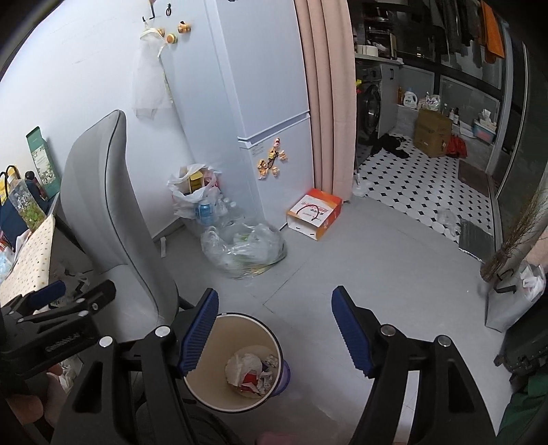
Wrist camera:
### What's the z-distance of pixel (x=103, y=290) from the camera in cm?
12.3 cm.

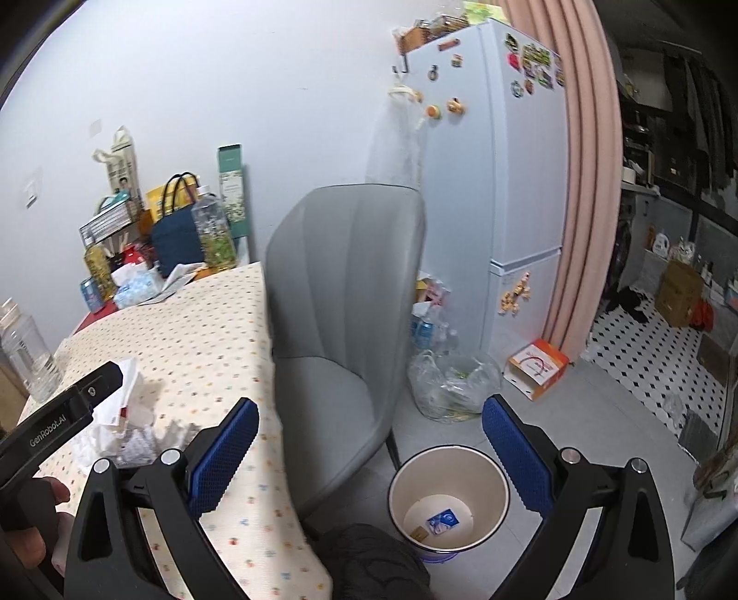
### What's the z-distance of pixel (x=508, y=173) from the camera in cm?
70.1 cm.

